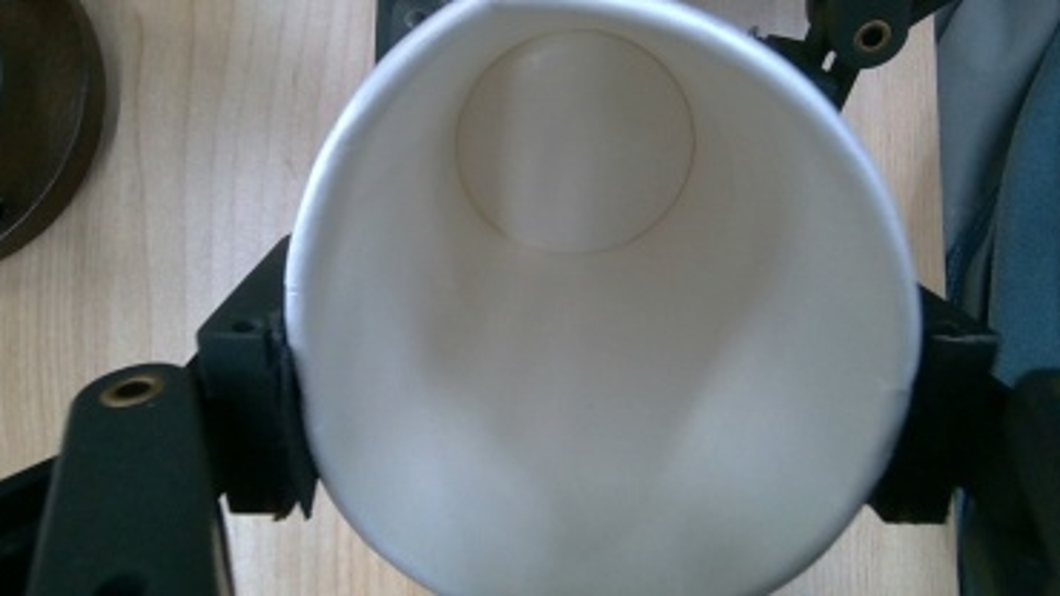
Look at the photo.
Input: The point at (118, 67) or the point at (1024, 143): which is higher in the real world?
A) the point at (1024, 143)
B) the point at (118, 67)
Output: A
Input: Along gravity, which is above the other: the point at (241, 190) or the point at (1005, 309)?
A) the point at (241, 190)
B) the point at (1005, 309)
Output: B
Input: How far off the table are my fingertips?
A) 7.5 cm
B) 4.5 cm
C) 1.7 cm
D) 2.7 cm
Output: A
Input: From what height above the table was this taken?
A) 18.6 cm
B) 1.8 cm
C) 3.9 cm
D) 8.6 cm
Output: A
